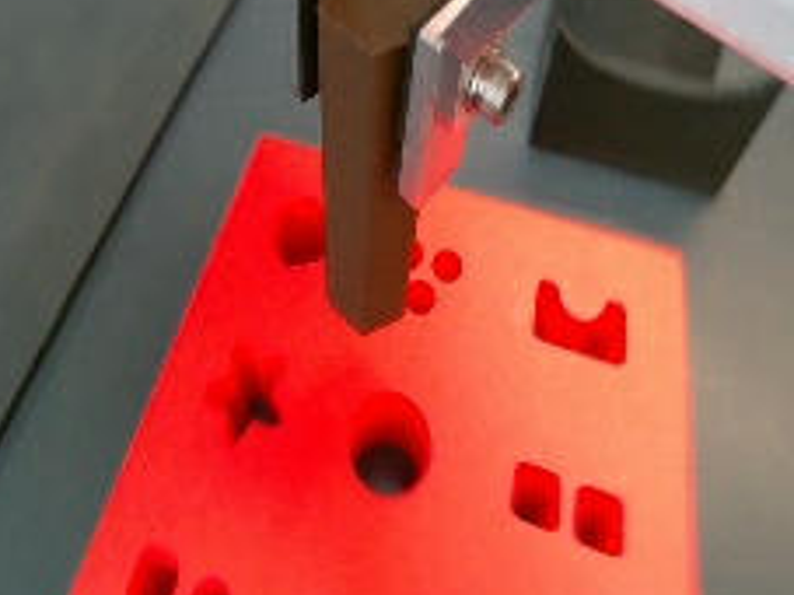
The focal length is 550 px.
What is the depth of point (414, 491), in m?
0.23
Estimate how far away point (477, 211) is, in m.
0.29
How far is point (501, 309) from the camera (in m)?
0.26
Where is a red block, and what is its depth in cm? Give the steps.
Position in the image: (480, 477)
Edges: (152, 406), (690, 406)
Apparent span = 690 - 152 = 538 px
Physical span ≈ 23.9 cm
Distance from the camera = focal length · physical span / apparent span = 550 · 23.9 / 538 = 24.4 cm
